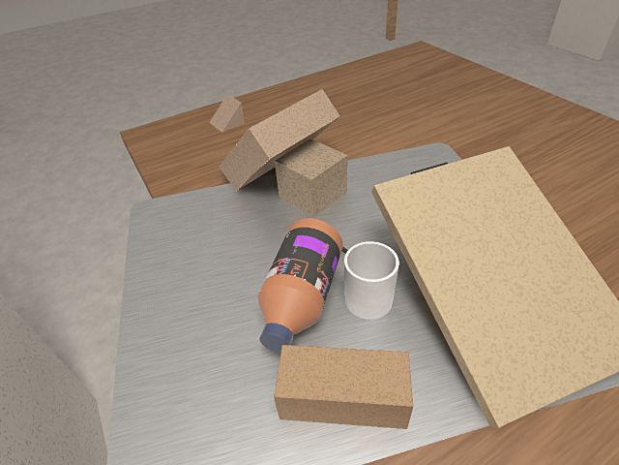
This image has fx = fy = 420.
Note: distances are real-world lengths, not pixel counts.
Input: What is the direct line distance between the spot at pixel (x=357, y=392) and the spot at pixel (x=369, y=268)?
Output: 6 in
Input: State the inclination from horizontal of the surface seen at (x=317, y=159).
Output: 0 deg
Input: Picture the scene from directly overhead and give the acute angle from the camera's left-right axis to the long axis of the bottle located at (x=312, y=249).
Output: 74 deg
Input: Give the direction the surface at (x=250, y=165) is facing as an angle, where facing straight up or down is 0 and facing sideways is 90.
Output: 90 deg
